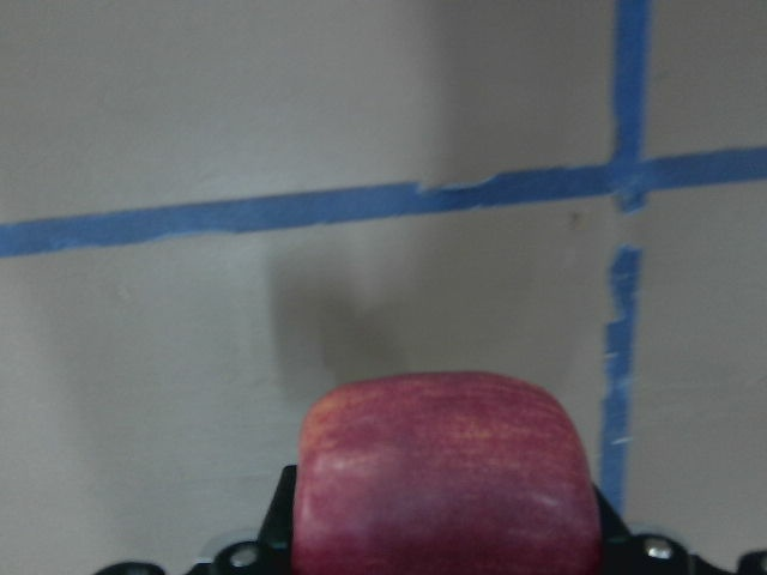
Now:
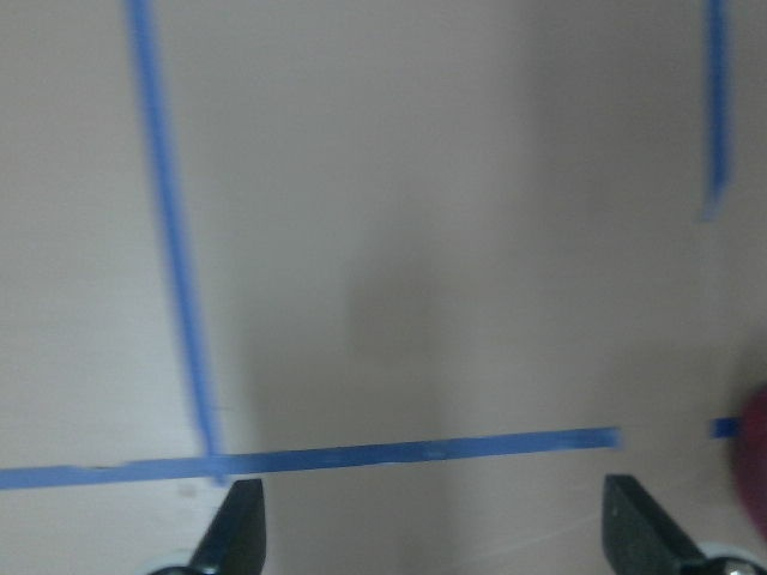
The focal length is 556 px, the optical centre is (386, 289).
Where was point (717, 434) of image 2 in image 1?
out of view
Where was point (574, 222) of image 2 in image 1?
out of view
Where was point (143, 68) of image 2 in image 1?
out of view
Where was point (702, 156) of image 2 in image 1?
out of view
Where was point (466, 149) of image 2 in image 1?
out of view
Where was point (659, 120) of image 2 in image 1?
out of view
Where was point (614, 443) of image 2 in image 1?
out of view
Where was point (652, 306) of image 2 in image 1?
out of view
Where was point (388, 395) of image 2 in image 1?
out of view
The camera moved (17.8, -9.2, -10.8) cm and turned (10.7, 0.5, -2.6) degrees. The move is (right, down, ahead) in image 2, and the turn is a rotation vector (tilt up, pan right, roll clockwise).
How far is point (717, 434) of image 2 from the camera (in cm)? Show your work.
Same point in image 1: out of view, so can't triangulate
Depth ≈ 26.8 cm
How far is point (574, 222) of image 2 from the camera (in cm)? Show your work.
Same point in image 1: out of view, so can't triangulate
Depth ≈ 25.1 cm
